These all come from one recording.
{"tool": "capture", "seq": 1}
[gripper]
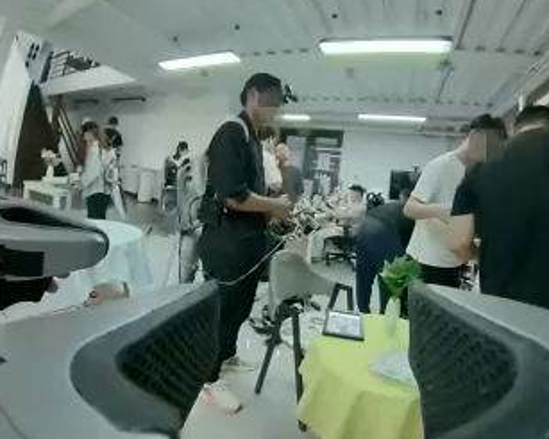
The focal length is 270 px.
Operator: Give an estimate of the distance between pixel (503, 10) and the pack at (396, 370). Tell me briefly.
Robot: Best guess: 9.4 feet.
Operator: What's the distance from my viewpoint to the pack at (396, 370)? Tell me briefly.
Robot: 2.5 feet from the camera.
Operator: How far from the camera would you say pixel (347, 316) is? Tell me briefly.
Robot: Estimated at 3.7 feet.
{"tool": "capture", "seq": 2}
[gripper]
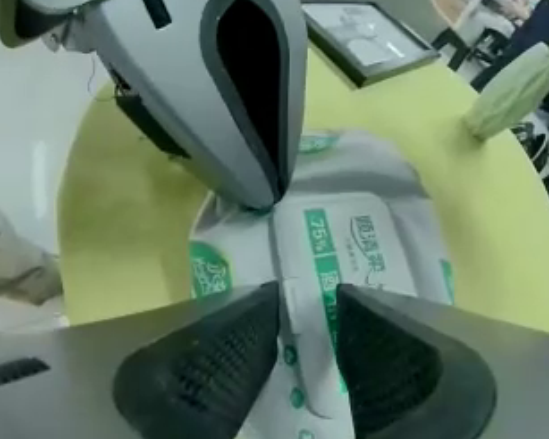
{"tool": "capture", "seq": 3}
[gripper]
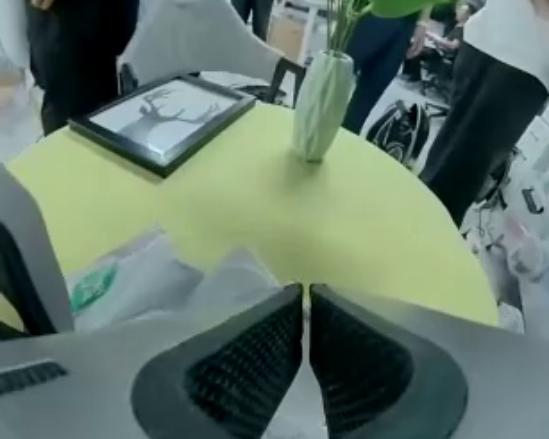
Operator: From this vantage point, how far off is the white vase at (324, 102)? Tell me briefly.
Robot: 0.8 feet or so.
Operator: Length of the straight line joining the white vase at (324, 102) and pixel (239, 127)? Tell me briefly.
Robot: About 0.4 feet, straight-line.
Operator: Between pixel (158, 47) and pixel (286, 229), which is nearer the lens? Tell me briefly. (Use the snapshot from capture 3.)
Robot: Pixel (286, 229), by the look of it.
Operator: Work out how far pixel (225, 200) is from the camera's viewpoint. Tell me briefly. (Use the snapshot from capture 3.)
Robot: Close to 0.8 feet.
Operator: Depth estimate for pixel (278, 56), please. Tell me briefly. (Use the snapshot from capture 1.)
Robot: Roughly 10.7 feet.
